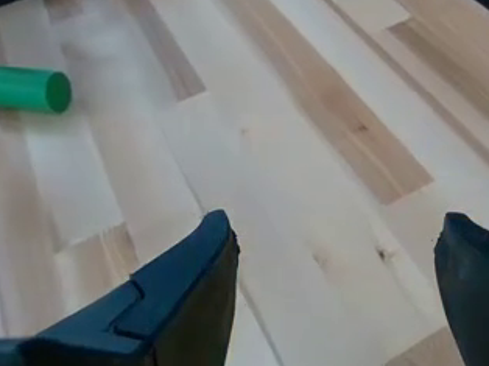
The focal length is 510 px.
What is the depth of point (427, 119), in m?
0.338
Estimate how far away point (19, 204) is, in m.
0.322
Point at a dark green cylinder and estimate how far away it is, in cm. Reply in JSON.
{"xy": [11, 87], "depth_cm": 35.7}
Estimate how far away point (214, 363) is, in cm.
8.5
